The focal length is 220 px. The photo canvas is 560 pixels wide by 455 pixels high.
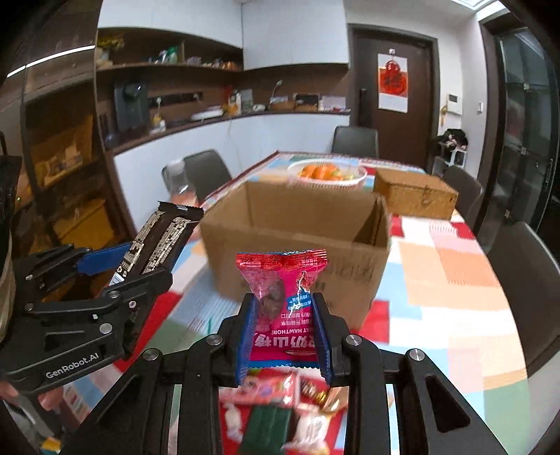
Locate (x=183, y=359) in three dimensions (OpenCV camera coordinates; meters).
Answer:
(-0.037, 0.044, 0.066)

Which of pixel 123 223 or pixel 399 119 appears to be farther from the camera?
pixel 399 119

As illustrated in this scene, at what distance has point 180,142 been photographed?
1.076 meters

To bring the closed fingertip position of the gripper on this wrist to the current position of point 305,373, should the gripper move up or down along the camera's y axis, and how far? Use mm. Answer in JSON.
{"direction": "down", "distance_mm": 130}

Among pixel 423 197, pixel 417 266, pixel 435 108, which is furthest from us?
pixel 435 108

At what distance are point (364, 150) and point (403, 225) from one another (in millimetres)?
1272

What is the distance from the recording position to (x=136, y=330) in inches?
4.30

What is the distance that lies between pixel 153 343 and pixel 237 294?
0.532 feet

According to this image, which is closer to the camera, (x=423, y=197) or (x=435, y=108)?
(x=423, y=197)

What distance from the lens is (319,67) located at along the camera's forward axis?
162.9 centimetres

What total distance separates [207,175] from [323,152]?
1.313 meters

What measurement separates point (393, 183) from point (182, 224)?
531mm

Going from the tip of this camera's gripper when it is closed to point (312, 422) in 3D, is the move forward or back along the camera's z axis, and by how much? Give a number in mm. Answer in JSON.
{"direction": "forward", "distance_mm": 33}

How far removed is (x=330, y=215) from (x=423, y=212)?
375mm

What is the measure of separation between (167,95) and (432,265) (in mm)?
1927

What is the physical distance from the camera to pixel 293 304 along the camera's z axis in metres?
0.110

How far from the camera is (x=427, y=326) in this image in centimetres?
26.5

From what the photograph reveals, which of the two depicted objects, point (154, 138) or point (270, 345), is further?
point (154, 138)

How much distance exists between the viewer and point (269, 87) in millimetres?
1898

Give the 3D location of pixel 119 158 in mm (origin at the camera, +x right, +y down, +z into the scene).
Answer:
(-750, -378, 724)

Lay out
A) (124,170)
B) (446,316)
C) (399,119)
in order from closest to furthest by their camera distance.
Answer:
(446,316), (124,170), (399,119)

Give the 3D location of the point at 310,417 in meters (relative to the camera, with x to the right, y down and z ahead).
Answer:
(0.028, 0.183, 0.168)

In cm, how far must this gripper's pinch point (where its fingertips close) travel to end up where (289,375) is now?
14.5

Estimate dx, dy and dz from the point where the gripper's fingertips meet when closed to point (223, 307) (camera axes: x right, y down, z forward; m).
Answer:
(-0.097, 0.070, 0.201)

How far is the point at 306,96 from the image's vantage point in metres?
1.826

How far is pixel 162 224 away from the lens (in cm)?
14.6

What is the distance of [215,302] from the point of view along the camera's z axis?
33.6 cm
